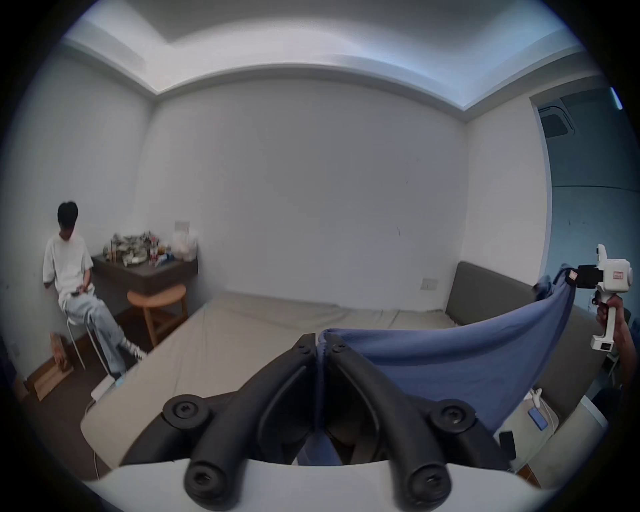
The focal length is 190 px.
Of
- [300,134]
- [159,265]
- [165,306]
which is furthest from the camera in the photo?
[300,134]

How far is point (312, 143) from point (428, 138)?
39.58 inches

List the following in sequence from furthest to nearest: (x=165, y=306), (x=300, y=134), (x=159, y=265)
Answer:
1. (x=300, y=134)
2. (x=159, y=265)
3. (x=165, y=306)

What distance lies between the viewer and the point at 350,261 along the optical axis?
4.689ft

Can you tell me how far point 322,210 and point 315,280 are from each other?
1.736 ft

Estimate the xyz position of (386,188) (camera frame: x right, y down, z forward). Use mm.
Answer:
(505, -520, 1335)

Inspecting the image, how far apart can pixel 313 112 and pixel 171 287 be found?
5.574 ft

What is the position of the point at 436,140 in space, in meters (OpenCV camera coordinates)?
(1.021, -1.016, 1.255)

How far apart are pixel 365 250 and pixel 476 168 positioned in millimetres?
1308

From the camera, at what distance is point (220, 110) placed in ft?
3.92

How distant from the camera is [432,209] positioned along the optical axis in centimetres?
136.4

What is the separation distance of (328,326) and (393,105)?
1831 millimetres

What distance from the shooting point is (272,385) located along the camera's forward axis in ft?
0.20

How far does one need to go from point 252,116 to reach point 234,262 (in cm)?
122.3

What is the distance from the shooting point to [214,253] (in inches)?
55.78

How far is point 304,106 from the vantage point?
3.978ft

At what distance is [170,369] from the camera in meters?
0.55

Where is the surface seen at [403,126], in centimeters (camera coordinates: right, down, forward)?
(69.2, -108.1, 124.1)

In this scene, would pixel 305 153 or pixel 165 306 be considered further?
pixel 305 153

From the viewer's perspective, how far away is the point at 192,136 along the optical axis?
122.8cm

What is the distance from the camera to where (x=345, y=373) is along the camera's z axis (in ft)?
0.24

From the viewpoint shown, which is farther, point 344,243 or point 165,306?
point 344,243

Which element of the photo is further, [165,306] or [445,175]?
[445,175]
